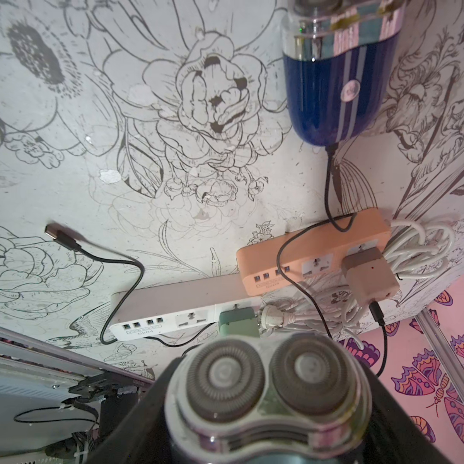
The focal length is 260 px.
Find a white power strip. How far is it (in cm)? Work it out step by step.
Position in the image: (185, 305)
Edges: (179, 282), (187, 327)
Span in pixels = sqrt((187 - 179)^2 + (327 - 282)^2) = 46 px
Actual span: about 5.2 cm
Depth = focal length * actual span / span in pixels = 260 * 5.2 / 46 = 29.4 cm
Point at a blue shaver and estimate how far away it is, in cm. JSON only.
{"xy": [340, 36], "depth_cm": 11.1}
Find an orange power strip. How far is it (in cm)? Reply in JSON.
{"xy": [314, 255], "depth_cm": 25.8}
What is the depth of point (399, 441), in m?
0.055
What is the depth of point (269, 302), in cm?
39.7
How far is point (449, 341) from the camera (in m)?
0.742
